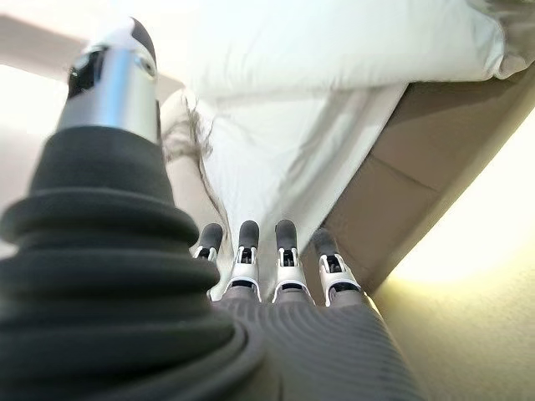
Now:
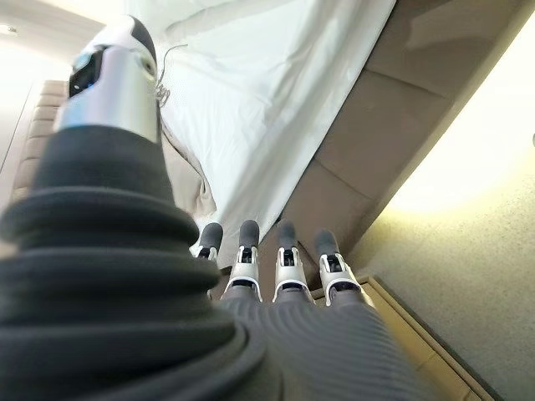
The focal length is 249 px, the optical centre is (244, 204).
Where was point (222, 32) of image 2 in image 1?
[256, 115]
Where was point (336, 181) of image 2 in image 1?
[340, 247]
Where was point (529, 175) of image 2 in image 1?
[527, 268]
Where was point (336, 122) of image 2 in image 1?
[344, 195]
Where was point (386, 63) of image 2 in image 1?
[385, 156]
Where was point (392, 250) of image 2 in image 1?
[396, 319]
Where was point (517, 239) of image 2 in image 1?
[512, 329]
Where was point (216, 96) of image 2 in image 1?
[245, 162]
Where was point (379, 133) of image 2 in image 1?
[379, 212]
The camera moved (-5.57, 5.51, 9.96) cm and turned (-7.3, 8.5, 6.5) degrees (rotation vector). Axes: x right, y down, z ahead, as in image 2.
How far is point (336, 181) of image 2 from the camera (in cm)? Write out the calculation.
Same point in image 1: (340, 247)
Lens distortion: small
With the camera's turn undone = (340, 247) rotated by (7.3, -8.5, -6.5) degrees = (301, 205)
Parallax in x = 301 − 336 = -35 px
Pixels from centre = 301 − 244 = 57 px
Depth = (focal length × move right − pixels from centre × move ahead) / parallax = (249 × (-5.57) − 57 × 9.96) / (-35) = (-1386.93 − 567.72) / (-35) = -1954.65 / (-35) = 55.8 cm
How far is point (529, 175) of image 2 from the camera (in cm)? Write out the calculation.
Same point in image 1: (527, 268)
Lens distortion: too large to triangulate
Depth by eye ≈ 45.6 cm
